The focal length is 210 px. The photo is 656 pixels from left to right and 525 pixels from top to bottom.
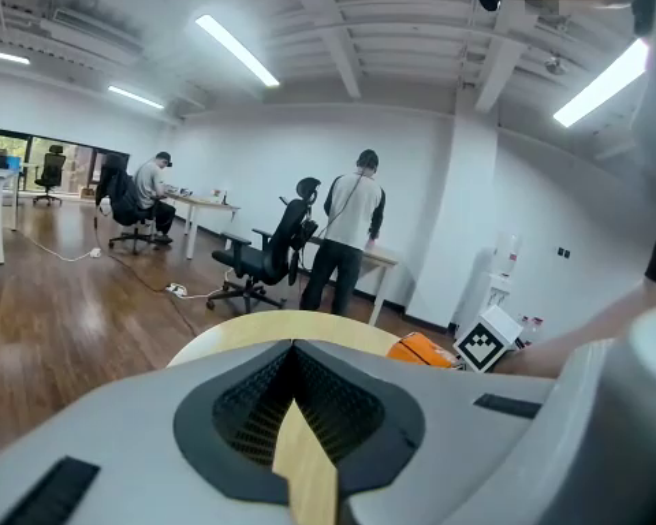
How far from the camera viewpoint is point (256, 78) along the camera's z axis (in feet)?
7.577

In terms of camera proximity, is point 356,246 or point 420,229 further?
point 420,229

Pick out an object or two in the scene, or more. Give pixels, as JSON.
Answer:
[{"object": "pack", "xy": [424, 350]}, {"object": "table", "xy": [257, 327]}]

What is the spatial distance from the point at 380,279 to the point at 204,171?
373.7cm

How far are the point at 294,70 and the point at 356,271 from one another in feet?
9.319

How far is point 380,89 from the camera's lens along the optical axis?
2125mm

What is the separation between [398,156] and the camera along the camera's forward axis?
2.339 metres

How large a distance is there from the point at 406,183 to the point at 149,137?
5534 millimetres

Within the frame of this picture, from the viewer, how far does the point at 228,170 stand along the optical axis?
3155 millimetres

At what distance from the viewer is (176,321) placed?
1.197 m

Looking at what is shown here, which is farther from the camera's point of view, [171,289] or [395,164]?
[395,164]

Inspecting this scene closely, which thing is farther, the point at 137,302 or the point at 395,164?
the point at 395,164

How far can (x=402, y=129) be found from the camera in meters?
2.245

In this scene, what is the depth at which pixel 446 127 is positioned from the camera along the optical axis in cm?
208.3

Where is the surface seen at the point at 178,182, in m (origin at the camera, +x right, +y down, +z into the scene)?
(-3.300, -1.718, 3.621)

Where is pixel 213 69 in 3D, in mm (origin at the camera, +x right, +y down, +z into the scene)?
(-1723, -3043, 2090)

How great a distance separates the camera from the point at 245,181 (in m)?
3.081

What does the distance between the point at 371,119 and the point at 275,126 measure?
1.504 meters
